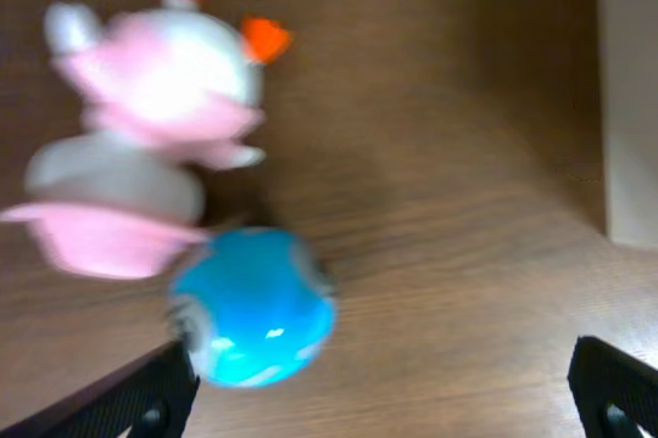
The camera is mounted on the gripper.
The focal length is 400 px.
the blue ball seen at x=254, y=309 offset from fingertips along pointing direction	3.2 cm
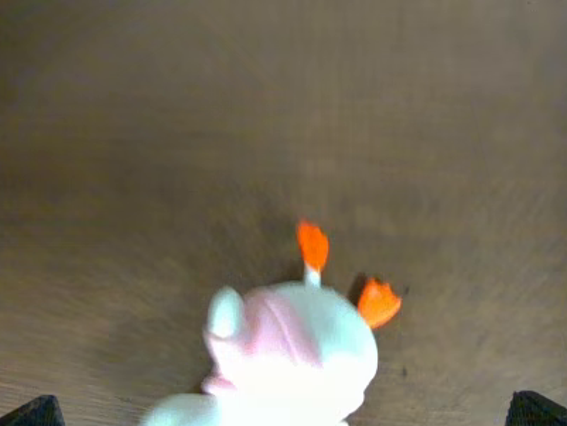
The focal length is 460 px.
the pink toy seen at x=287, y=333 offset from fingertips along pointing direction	5.0 cm
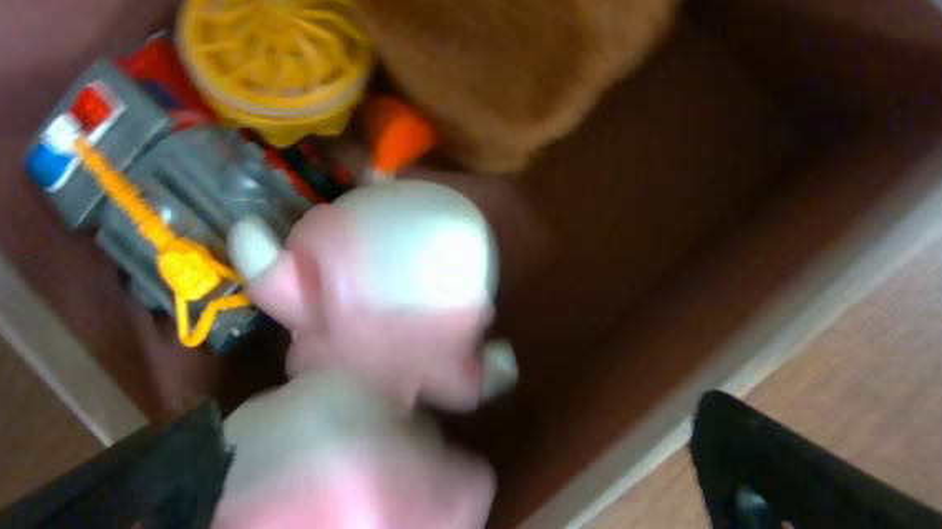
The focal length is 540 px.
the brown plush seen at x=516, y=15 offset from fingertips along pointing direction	6.9 cm
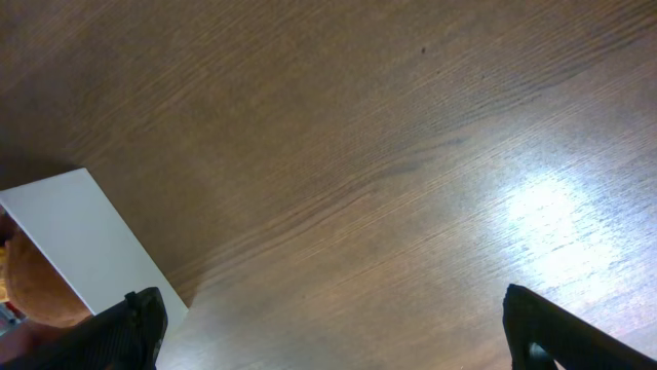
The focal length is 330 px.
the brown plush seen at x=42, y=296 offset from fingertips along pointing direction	15.9 cm
